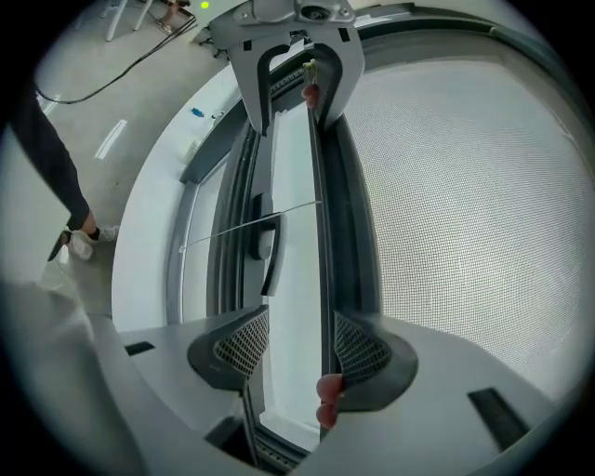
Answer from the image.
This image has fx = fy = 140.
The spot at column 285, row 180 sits 266 millimetres from the camera.
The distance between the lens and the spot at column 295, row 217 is 235 millimetres.
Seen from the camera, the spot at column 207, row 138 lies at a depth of 459 millimetres.
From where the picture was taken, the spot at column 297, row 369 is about 174 millimetres away.
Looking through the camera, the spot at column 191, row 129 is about 710 millimetres away.
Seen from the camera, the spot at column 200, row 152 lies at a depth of 525 millimetres.
